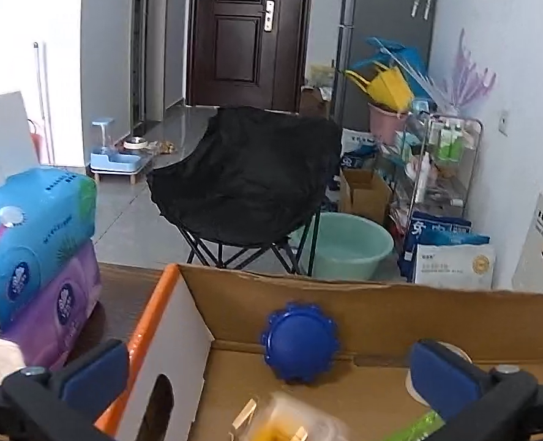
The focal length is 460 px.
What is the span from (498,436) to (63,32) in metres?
2.656

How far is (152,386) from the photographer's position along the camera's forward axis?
0.735 feet

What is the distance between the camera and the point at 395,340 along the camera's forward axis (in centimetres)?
31.8

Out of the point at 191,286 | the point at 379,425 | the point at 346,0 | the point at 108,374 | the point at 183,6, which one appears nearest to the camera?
the point at 108,374

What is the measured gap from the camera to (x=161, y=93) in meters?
3.677

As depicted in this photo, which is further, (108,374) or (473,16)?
(473,16)

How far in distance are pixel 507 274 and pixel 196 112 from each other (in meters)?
3.380

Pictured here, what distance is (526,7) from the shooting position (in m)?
1.320

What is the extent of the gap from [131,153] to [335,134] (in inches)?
64.85

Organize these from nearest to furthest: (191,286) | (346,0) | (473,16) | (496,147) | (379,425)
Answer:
(379,425), (191,286), (496,147), (473,16), (346,0)

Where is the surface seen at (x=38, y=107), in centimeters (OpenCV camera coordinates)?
(-134.9, -66.0, 236.6)

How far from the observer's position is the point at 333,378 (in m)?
0.308

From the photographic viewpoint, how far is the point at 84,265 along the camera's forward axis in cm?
33.1

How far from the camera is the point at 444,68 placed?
2.255 m

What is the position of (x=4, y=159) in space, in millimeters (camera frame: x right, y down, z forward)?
(-182, -42, 274)

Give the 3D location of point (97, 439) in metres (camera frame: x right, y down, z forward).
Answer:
(-0.029, 0.037, 0.067)

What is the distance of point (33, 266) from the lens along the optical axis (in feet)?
0.826

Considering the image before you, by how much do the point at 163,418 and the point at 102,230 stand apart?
2.010 meters

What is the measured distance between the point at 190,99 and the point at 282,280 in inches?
174.91

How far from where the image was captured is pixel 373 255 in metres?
1.764

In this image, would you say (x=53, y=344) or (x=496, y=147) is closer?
(x=53, y=344)

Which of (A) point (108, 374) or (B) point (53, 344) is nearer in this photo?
(A) point (108, 374)

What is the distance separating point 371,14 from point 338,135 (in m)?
1.507
